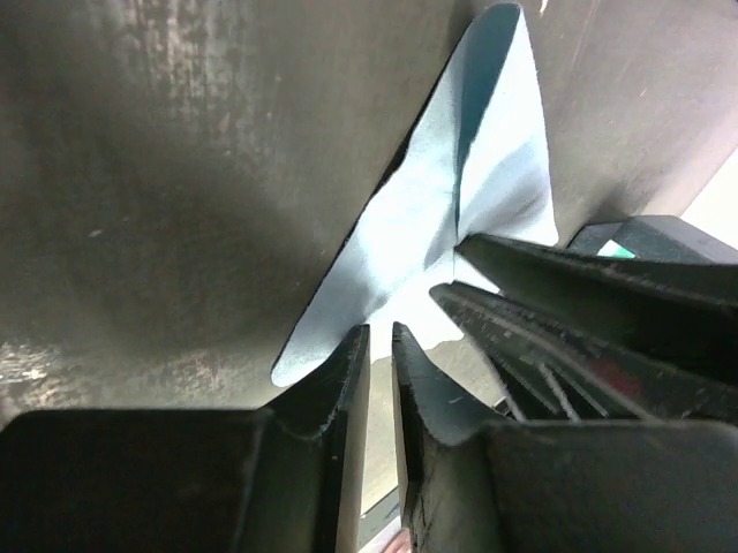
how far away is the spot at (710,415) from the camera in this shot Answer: About 4.0 in.
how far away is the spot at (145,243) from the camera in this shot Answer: About 2.9 in.
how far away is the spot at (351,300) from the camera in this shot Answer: About 5.2 in.
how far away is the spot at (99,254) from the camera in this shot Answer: About 2.7 in.
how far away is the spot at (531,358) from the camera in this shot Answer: About 5.4 in.
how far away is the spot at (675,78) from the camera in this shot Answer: About 8.1 in.
